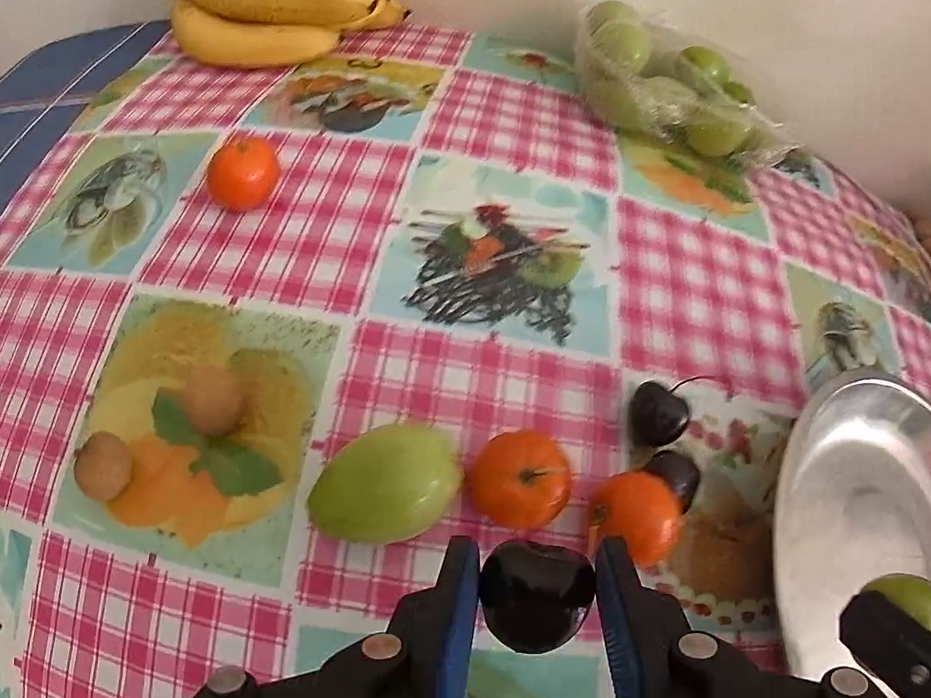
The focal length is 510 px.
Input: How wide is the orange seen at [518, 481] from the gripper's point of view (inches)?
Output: 1.4 inches
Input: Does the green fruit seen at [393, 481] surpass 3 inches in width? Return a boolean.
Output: False
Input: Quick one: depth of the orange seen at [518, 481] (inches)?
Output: 6.9 inches
